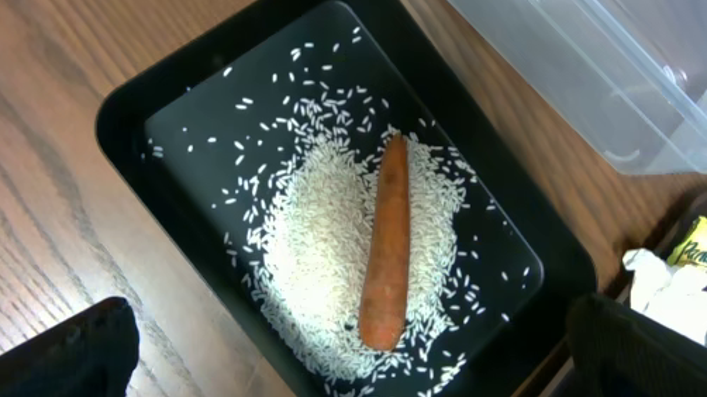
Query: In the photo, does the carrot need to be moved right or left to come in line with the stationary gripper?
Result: left
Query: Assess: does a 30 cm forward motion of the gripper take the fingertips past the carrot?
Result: yes
